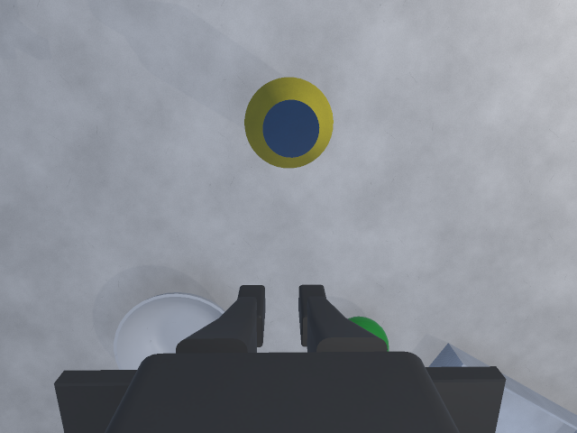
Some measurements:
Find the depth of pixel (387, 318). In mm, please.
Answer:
425 mm
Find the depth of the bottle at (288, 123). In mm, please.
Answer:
207 mm
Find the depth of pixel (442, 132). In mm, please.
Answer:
371 mm
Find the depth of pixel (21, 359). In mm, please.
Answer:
430 mm
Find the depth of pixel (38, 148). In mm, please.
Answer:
367 mm
